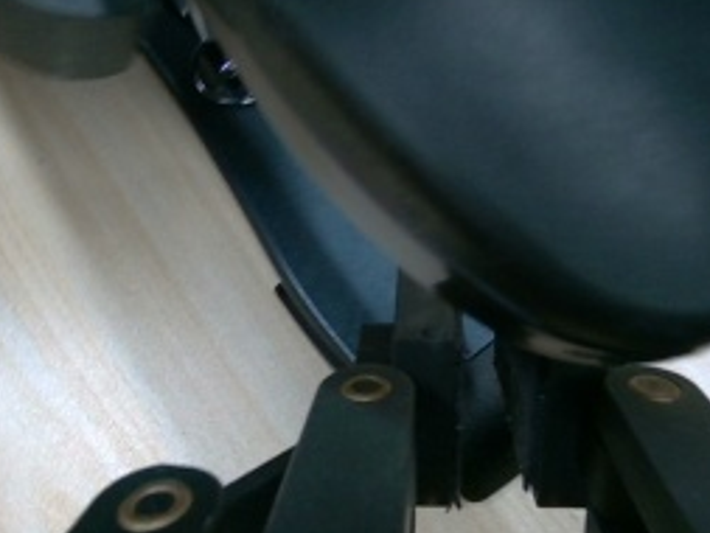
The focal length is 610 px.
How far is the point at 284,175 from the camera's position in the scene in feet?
0.45

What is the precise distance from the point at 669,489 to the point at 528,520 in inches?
3.26

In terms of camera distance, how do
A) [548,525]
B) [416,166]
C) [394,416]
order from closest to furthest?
[416,166]
[394,416]
[548,525]

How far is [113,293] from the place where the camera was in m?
0.14

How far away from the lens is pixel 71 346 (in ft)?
0.46

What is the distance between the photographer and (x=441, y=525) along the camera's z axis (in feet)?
0.42

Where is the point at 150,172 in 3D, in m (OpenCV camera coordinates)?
(-0.049, -0.023, 0.153)

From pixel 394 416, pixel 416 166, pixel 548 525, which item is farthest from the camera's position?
pixel 548 525

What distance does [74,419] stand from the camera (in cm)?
13.7

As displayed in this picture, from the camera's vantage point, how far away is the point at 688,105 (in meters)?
0.04

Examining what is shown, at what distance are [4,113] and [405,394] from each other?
0.455 ft

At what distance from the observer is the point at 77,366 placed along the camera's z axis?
14.0cm

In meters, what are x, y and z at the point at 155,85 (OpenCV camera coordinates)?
(-0.050, -0.046, 0.160)

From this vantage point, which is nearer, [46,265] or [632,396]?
[632,396]

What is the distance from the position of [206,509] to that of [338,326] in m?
0.07

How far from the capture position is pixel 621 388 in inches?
2.72

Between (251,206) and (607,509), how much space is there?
0.10m

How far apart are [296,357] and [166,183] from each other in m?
0.05

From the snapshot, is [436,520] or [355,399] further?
[436,520]

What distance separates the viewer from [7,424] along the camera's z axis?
13.7 centimetres

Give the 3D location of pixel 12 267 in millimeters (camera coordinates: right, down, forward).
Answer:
(-77, 0, 147)

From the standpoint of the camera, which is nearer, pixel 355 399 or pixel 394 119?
pixel 394 119
